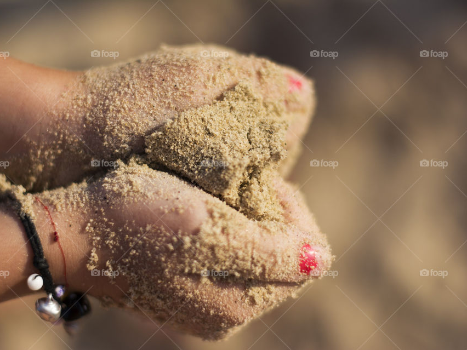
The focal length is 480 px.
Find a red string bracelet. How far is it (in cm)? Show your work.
Pixel: (56, 236)
Edges: (36, 196), (68, 283)
Span in the image = √((68 − 36)² + (283 − 196)²) = 93 px
Real span ≈ 4.4 cm
Depth = focal length × real span ÷ span in the image = 480 × 4.4 ÷ 93 = 22.7 cm
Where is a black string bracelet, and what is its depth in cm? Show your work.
Pixel: (55, 293)
Edges: (11, 195), (74, 332)
Span in the image = √((74 − 11)² + (332 − 195)²) = 151 px
Real span ≈ 7.4 cm
Depth = focal length × real span ÷ span in the image = 480 × 7.4 ÷ 151 = 23.5 cm
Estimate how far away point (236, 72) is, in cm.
24.5
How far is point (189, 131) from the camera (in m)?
0.227
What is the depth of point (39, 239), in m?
0.225
